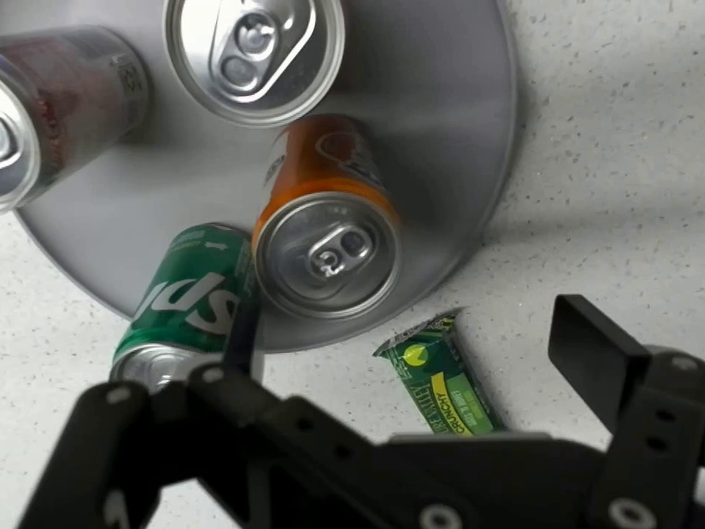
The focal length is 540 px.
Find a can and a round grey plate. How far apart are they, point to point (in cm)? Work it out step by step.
Can: pixel (6, 107), depth ≈ 17.2 cm
Round grey plate: pixel (427, 83), depth ≈ 26.2 cm
Offset in the image plane ≈ 16.0 cm
Depth offset = 26.2 − 17.2 = 9.0 cm
Total distance = √(offset in the image plane² + depth offset²) = √(16.0² + 9.0²) = 18.4 cm
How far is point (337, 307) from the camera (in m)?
0.199
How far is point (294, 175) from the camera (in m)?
0.197
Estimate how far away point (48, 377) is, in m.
0.367
